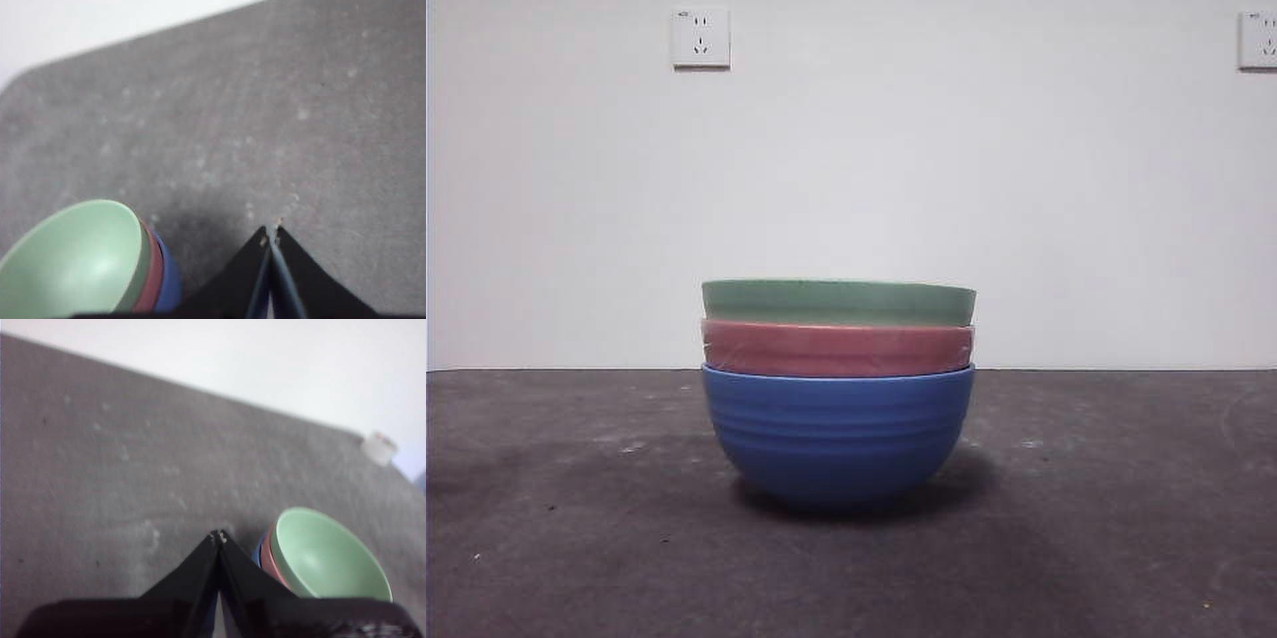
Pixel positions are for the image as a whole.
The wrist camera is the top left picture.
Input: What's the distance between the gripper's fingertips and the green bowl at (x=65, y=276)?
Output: I estimate 0.338m.
